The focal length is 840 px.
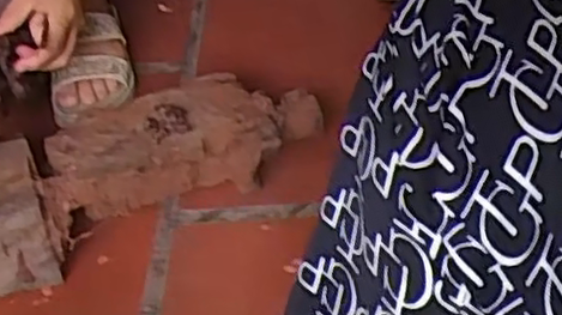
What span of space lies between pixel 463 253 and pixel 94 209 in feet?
1.50

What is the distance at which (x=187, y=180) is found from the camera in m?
0.78

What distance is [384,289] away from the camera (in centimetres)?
44.2

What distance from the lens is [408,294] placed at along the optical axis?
42.9cm

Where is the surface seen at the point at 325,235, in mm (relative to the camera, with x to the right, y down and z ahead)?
(27, 47, 506)

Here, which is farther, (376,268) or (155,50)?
(155,50)

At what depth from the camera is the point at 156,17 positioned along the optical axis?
3.511ft

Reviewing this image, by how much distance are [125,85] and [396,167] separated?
1.879 ft

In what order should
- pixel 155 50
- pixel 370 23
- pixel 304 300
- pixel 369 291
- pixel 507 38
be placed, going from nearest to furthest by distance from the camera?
pixel 507 38 → pixel 369 291 → pixel 304 300 → pixel 155 50 → pixel 370 23

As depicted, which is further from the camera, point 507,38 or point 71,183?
point 71,183

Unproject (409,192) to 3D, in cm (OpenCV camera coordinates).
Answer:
(6.6, 1.8, 42.8)

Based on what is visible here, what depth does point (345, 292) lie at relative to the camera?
49.0 centimetres

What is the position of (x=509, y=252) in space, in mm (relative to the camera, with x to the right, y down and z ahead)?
(108, 45, 393)

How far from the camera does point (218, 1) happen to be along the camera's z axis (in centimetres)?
111.3

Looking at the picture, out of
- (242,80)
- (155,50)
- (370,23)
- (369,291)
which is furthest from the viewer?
(370,23)

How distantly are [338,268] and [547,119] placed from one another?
16.0 cm

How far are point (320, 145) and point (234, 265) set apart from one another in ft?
0.51

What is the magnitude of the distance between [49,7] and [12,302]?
288 millimetres

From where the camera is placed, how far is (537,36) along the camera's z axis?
416 mm

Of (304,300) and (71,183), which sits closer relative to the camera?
(304,300)

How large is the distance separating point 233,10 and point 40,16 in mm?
352

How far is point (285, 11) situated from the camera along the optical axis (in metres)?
1.15

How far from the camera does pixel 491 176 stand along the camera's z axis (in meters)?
0.40
